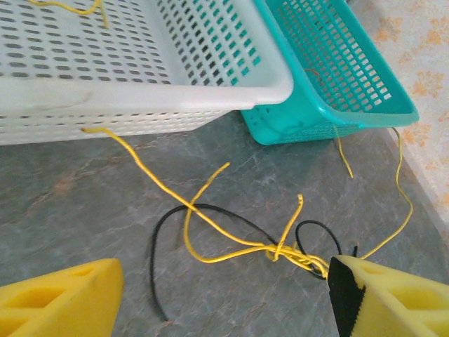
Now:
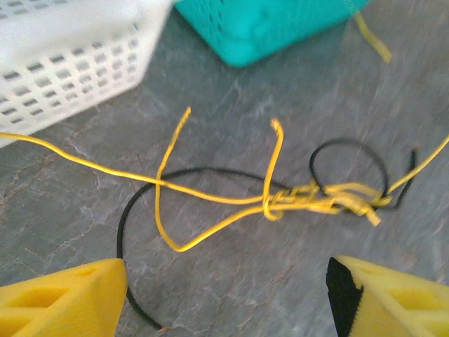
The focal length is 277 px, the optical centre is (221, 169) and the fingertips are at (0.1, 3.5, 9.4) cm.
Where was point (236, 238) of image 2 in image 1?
[232, 269]
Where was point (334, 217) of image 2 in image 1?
[298, 277]
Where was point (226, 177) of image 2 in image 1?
[234, 221]
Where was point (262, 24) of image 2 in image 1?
[295, 128]
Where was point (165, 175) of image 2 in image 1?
[195, 203]
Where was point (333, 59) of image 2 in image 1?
[318, 163]
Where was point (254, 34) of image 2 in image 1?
[286, 131]
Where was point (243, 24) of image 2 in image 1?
[282, 123]
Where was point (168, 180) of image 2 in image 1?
[197, 208]
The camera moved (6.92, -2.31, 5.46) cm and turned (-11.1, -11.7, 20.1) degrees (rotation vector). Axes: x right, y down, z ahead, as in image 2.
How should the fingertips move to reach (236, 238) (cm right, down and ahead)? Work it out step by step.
Same point in image 1: (232, 269)
Lens distortion: small
Without the rotation = (232, 269) rotated by (11.1, 11.7, -20.1) degrees = (312, 196)
Parallax in x = 312 − 236 = 76 px
Pixels from centre = 312 − 221 = 91 px
Depth = (focal length × move right − pixels from centre × move ahead) / parallax = (277 × 6.92 − 91 × 5.46) / 76 = (1916.84 − 496.86) / 76 = 1419.98 / 76 = 18.7 cm
Right of the camera = (x − centre x) × depth / focal length = (236 − 221) × 18.7 / 277 = 1.0 cm
Down from the camera = (y − centre y) × depth / focal length = (238 − 169) × 18.7 / 277 = 4.7 cm
Offset = (right, down, depth) − fingertips = (1.0, 4.7, 18.7) − (0.1, 3.5, 9.4) = (0.9, 1.2, 9.3) cm
If I closed now, would that point be between the fingertips? no
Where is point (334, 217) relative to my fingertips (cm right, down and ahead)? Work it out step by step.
Same point in image 1: (298, 277)
Lens distortion: small
Without the rotation = (298, 277) rotated by (11.1, 11.7, -20.1) degrees = (383, 183)
Parallax in x = 383 − 334 = 49 px
Pixels from centre = 383 − 221 = 162 px
Depth = (focal length × move right − pixels from centre × move ahead) / parallax = (277 × 6.92 − 162 × 5.46) / 49 = (1916.84 − 884.52) / 49 = 1032.32 / 49 = 21.1 cm
Right of the camera = (x − centre x) × depth / focal length = (334 − 221) × 21.1 / 277 = 8.6 cm
Down from the camera = (y − centre y) × depth / focal length = (217 − 169) × 21.1 / 277 = 3.7 cm
Offset = (right, down, depth) − fingertips = (8.6, 3.7, 21.1) − (0.1, 3.5, 9.4) = (8.5, 0.2, 11.7) cm
If I closed now, would that point be between the fingertips? no
